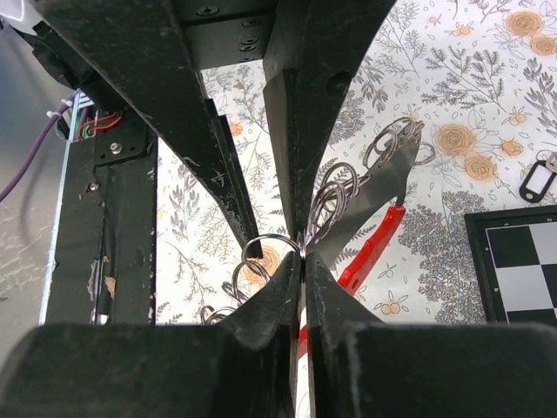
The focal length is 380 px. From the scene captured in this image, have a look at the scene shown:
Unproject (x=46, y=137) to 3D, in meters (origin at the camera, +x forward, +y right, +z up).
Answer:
(0.536, -0.316, 0.098)

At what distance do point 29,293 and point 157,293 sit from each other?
0.155m

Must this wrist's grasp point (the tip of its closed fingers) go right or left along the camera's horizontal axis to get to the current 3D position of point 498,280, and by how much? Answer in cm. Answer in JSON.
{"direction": "right", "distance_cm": 17.1}

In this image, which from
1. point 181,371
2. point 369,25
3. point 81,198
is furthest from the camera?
point 81,198

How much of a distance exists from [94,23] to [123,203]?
1.342ft

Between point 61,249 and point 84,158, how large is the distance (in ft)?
0.404

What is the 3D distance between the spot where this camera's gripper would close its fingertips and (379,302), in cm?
21.2

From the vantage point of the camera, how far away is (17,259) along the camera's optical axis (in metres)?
0.453

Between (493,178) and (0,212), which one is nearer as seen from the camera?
(493,178)

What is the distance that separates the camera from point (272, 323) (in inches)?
3.08

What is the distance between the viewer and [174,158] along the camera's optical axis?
46.3cm

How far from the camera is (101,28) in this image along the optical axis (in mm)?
71

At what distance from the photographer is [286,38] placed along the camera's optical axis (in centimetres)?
10.3

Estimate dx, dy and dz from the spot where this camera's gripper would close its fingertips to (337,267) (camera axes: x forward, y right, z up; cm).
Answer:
(20.4, 4.6, -3.6)

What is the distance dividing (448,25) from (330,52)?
17.48 inches

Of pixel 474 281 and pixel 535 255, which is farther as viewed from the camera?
pixel 474 281

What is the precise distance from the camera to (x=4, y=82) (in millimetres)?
612

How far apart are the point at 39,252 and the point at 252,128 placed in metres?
0.285

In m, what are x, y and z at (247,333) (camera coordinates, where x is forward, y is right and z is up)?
(0.071, -0.006, -0.023)

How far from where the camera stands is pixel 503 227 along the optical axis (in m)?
0.313

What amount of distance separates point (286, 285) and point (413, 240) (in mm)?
274

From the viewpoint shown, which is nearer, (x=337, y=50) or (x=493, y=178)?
(x=337, y=50)

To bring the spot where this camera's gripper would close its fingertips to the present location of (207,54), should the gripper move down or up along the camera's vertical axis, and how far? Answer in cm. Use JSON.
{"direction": "up", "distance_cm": 7.4}

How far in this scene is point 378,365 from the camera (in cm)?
3.1

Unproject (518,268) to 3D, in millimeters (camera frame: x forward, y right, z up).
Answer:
(296, 199, -49)

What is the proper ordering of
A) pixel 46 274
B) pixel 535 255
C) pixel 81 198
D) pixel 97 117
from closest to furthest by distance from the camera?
pixel 535 255
pixel 46 274
pixel 81 198
pixel 97 117

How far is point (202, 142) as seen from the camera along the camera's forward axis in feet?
0.360
